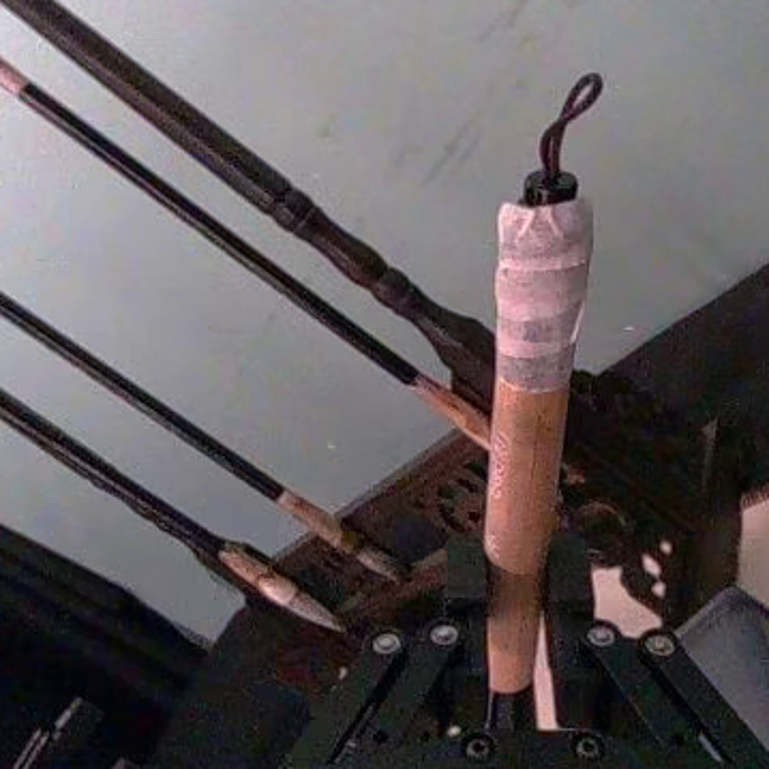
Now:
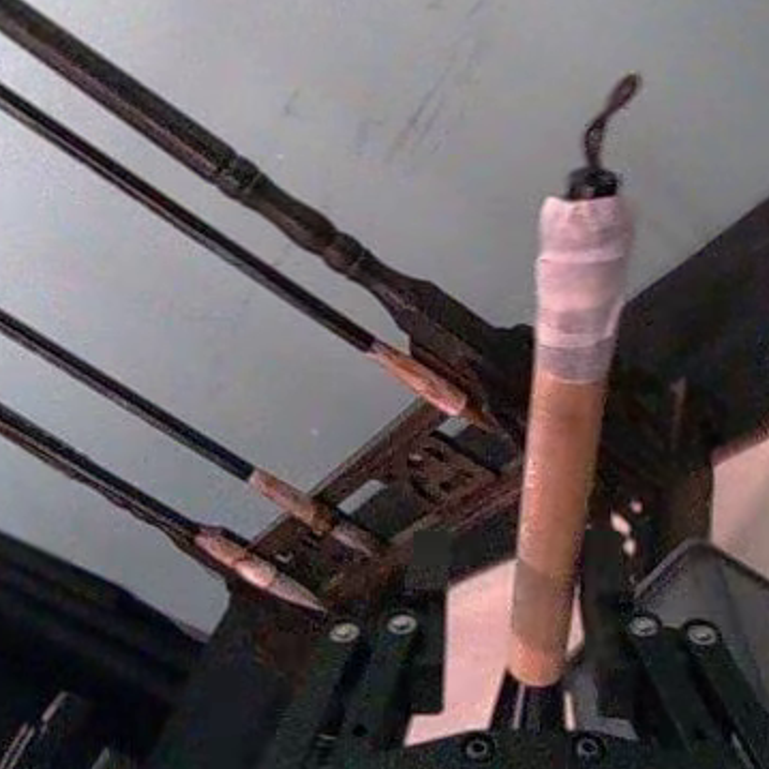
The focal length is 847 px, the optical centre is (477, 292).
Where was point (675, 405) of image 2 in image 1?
[706, 448]
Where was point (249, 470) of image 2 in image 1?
[279, 490]
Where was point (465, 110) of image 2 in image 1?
[504, 142]
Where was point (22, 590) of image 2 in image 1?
[32, 591]
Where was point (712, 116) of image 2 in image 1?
[749, 159]
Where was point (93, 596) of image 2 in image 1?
[101, 600]
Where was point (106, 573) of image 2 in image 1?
[115, 577]
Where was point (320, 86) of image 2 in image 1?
[361, 112]
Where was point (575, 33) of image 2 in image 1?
[617, 72]
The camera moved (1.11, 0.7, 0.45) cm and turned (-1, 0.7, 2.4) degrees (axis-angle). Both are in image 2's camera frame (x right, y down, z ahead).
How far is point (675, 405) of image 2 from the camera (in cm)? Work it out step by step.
Same point in image 1: (706, 448)
Lens distortion: small
With the camera's turn undone = (706, 448) rotated by (1, -0.7, -2.4) degrees = (700, 423)
Disparity in x = 700 - 675 = 25 px
Pixels from centre = 700 - 477 = 223 px
Depth = (focal length * move right - pixels from centre * move ahead) / disparity = (847 * 1.11 - 223 * 0.45) / 25 = (940.17 - 100.35) / 25 = 839.82 / 25 = 33.6 cm
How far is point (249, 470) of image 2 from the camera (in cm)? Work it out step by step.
Same point in image 1: (279, 490)
Lens distortion: small
With the camera's turn undone = (279, 490) rotated by (1, -0.7, -2.4) degrees = (277, 483)
Disparity in x = 277 - 249 = 28 px
Pixels from centre = 277 - 477 = -200 px
Depth = (focal length * move right - pixels from centre * move ahead) / disparity = (847 * 1.11 - (-200) * 0.45) / 28 = (940.17 - (-90)) / 28 = 1030.17 / 28 = 36.8 cm
